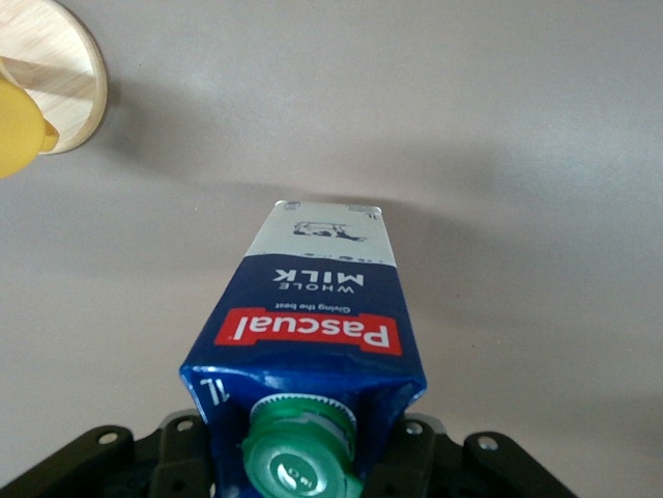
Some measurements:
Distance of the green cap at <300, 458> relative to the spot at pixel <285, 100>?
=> Close to 0.311 metres.
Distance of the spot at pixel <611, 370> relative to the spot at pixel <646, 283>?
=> Close to 0.098 metres.
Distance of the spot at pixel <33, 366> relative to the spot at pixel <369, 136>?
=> Close to 0.428 metres.
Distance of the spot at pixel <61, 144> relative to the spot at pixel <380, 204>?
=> Close to 0.291 metres.
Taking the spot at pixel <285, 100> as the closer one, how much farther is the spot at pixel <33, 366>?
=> Around 0.079 metres, I think.
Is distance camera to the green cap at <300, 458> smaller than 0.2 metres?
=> Yes
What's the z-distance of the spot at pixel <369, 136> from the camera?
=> 0.357 metres from the camera.
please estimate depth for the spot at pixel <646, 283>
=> The spot at pixel <646, 283> sits about 0.390 metres away.
